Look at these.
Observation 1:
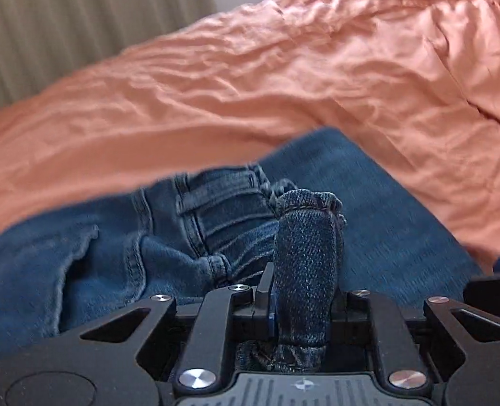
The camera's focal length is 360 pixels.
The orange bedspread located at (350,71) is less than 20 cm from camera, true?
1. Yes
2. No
2. No
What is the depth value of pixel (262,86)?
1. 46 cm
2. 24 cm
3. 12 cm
1. 46 cm
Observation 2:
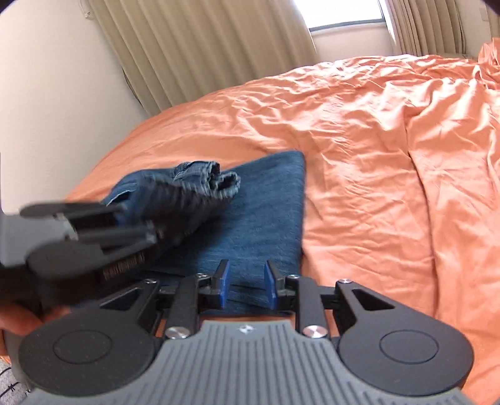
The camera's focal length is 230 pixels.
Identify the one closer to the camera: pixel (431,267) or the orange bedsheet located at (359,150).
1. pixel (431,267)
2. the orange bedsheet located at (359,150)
1. pixel (431,267)
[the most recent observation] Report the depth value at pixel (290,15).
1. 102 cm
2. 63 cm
1. 102 cm
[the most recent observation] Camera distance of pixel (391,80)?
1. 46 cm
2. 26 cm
1. 46 cm
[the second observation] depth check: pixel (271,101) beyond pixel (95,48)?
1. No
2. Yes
1. No
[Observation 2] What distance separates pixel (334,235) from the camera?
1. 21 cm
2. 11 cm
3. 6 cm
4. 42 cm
1. 21 cm
